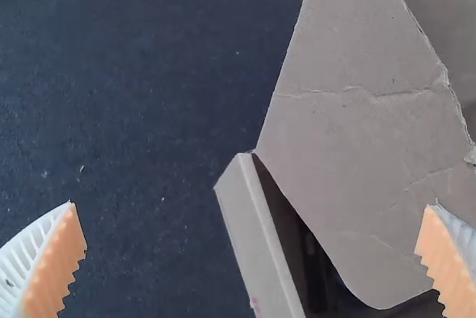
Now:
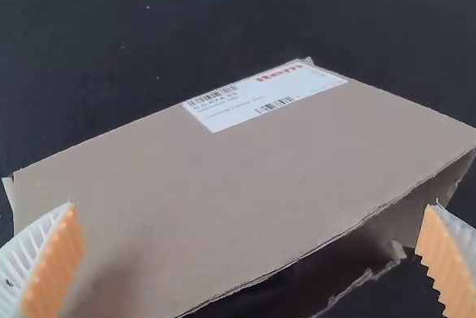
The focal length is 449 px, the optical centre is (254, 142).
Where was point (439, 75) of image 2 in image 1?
out of view
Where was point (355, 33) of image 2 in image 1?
out of view
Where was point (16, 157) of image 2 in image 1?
[192, 139]
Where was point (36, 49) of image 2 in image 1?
[221, 34]
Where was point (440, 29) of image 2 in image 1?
out of view
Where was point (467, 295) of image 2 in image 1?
on the gripper
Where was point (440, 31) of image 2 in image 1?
out of view
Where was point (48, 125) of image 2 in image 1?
[232, 114]
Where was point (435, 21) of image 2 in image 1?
out of view
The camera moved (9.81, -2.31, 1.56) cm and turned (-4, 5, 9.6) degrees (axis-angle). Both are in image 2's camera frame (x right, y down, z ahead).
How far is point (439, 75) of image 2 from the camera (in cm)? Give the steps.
In image 1: out of view, so can't triangulate
Depth by eye ~ 38.3 cm
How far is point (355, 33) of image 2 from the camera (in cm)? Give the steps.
In image 1: out of view, so can't triangulate
Depth by eye ~ 36.8 cm
